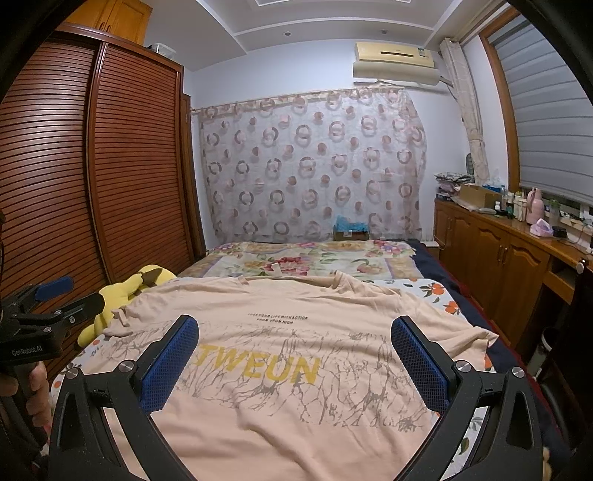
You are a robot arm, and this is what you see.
[request] Along the viewing direction, how far away is the plush toy near <122, 292>?
[reply] about 570 mm
[request] What's the camera depth reading for the bed near <441, 296>?
[reply] about 378 mm
[request] Please report the distance between the lens and the T-shirt near <282, 355>.
[reply] about 294 mm
[request] Between the spot at <450, 177> and the wardrobe near <122, 167>, which is nearer the lens?
[reply] the wardrobe near <122, 167>
[request] Tell me the distance from the camera to the spot at <318, 251>.
[reply] about 1434 mm
[request] Please give distance of the spot at <378, 372> from the wardrobe near <122, 167>.
[reply] about 1216 mm
